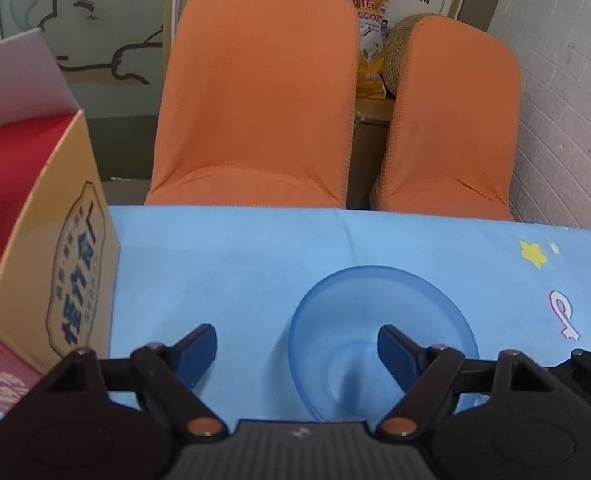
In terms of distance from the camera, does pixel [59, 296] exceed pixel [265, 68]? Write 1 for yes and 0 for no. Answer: 0
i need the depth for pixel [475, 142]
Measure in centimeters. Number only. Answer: 68.8
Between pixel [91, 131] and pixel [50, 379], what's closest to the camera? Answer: pixel [50, 379]
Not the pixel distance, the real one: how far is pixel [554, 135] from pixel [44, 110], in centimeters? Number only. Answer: 102.9
